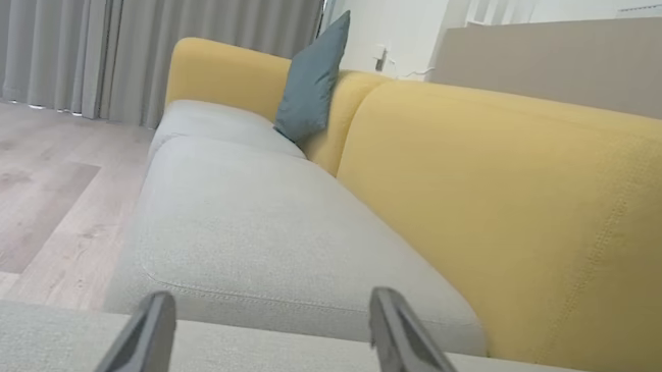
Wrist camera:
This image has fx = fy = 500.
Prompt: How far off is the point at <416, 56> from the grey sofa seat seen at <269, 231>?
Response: I'd say 150.2 cm.

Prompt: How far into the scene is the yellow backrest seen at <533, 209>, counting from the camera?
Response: 80.9 cm.

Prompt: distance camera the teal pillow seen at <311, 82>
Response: Roughly 197.9 cm.

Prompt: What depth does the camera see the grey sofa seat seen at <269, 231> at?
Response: I'd say 80.2 cm.

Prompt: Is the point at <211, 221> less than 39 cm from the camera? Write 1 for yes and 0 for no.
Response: 0

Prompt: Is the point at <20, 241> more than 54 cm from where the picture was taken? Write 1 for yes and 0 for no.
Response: 1

